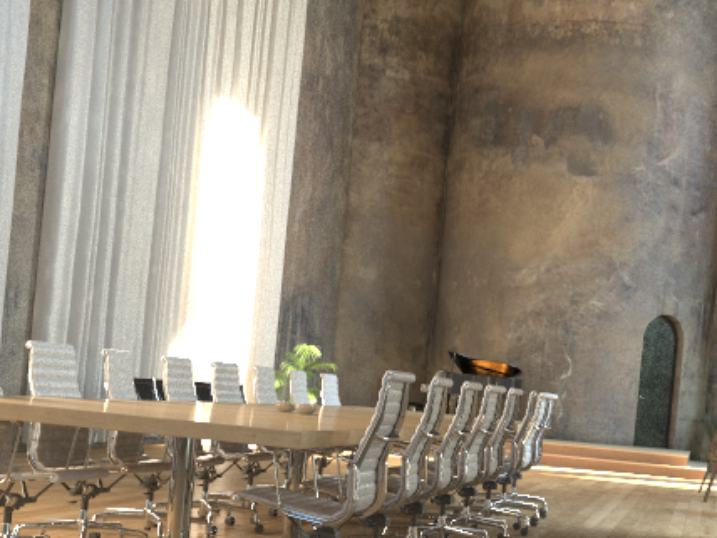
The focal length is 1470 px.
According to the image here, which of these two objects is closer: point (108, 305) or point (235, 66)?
point (108, 305)

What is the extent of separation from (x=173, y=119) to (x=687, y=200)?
11196 millimetres

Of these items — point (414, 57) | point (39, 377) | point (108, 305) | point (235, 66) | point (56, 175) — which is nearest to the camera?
point (39, 377)

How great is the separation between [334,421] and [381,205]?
19131 mm

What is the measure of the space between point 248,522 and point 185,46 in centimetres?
929

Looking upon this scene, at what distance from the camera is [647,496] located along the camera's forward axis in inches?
637

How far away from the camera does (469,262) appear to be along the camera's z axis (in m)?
25.9

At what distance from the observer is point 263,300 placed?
69.6 feet

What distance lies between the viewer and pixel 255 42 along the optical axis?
20077 millimetres

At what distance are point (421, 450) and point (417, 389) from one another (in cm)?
1981

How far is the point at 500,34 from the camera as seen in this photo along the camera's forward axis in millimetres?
26012

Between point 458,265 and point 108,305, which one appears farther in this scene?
point 458,265

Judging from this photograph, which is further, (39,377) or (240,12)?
(240,12)

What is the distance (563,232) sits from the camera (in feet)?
81.7

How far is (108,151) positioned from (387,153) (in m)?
11.2

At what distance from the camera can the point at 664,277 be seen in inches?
985

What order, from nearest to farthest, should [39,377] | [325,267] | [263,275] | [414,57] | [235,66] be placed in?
[39,377], [235,66], [263,275], [325,267], [414,57]

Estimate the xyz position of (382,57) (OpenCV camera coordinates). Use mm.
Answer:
(440, -3680, 26413)

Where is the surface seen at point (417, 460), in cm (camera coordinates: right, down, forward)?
(29, 93, 710)

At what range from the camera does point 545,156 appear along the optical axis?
82.6 feet

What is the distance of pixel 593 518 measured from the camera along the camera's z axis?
12332 mm

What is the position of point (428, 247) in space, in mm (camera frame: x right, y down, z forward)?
(1273, -378, 26951)

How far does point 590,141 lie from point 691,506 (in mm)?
10913
